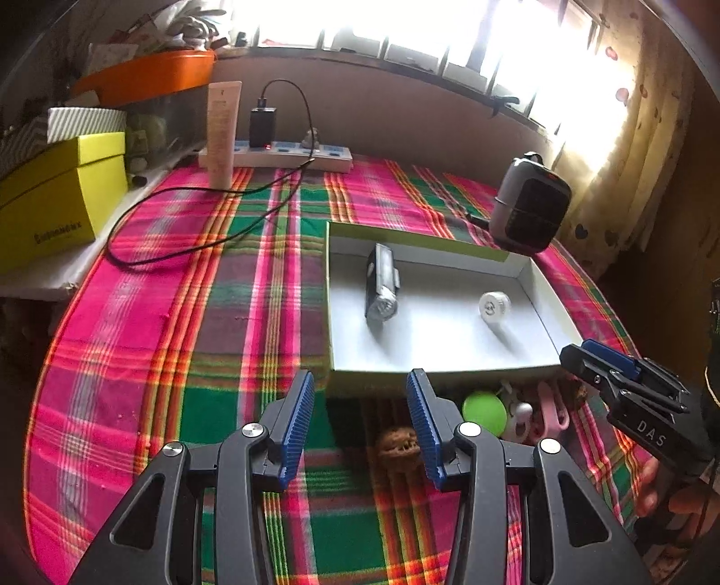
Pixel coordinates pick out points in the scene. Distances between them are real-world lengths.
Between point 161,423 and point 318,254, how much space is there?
0.639 feet

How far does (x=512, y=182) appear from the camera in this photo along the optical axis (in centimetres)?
30.7

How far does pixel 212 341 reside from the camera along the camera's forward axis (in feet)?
0.564

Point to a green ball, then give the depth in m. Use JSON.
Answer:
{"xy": [484, 412], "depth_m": 0.146}

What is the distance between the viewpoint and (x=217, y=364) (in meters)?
0.162

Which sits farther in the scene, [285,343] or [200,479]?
[285,343]

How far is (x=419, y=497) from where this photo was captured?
131mm

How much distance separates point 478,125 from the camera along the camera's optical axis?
53.4 centimetres

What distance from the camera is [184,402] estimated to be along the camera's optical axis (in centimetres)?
13.9

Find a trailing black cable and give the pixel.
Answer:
(209,245)

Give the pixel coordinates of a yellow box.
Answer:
[59,198]

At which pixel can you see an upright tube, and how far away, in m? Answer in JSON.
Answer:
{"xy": [223, 134], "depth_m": 0.257}

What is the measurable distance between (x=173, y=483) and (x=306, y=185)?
37.6 cm

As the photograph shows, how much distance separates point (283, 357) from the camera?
0.582ft

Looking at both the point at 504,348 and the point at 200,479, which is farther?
the point at 504,348

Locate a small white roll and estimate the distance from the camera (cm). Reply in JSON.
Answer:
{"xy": [493, 307], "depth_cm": 23.1}

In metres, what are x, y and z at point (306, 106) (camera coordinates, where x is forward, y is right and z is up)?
(0.466, -0.112, 0.418)

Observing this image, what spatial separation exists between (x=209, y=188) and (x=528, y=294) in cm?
40.6

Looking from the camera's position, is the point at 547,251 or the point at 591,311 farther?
the point at 547,251

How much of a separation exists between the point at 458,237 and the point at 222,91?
0.356 metres

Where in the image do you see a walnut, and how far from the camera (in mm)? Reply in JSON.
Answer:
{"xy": [400, 445], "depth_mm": 132}

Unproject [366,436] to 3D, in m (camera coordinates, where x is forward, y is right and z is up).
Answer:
(0.154, 0.004, -0.079)

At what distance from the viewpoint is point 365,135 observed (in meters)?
0.534
